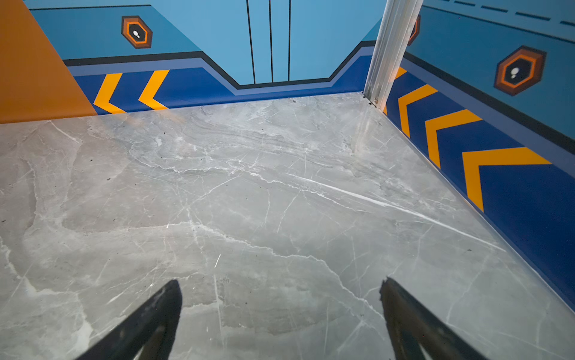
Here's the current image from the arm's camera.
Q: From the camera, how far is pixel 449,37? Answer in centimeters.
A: 29.6
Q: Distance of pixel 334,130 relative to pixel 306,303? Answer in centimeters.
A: 24.5
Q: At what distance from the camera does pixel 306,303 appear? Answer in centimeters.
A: 16.7
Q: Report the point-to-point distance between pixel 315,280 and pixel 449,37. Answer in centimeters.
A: 36.9
